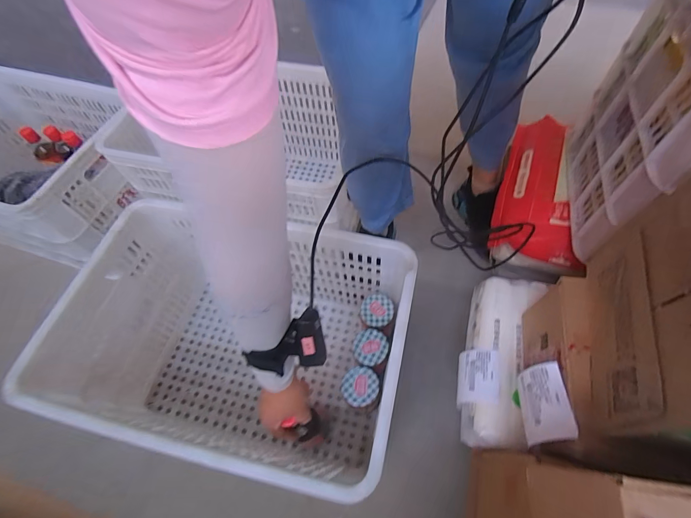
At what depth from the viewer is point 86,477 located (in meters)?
0.663

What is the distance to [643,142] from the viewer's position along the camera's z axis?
434 mm

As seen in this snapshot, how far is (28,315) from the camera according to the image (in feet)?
4.304

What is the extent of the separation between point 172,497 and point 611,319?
79.6 centimetres

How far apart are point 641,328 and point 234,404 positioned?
697mm

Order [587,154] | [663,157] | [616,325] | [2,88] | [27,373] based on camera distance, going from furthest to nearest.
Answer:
[2,88], [587,154], [27,373], [663,157], [616,325]

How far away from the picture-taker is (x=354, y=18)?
14.09 inches

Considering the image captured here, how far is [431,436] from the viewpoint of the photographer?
0.682 metres

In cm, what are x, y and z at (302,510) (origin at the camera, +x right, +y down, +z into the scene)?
(-7.8, 46.4, 61.3)

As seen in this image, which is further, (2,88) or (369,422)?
(2,88)

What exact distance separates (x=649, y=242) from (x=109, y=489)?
0.934 metres

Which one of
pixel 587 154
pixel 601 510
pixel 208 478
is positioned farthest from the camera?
pixel 208 478

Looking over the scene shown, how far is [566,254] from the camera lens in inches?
23.26

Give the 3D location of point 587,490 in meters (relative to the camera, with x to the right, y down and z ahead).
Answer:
(0.165, 0.158, 0.219)

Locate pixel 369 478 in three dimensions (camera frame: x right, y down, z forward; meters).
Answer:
(0.029, 0.250, 0.378)

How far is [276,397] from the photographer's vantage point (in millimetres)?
453

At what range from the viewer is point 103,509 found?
0.632 m

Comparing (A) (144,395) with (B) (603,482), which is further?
(A) (144,395)

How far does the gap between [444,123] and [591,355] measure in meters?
0.565

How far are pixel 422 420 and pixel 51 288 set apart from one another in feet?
5.091

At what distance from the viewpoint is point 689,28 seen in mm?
383

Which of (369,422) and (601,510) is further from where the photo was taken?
(369,422)

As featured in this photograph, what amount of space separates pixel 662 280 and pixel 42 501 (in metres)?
1.061
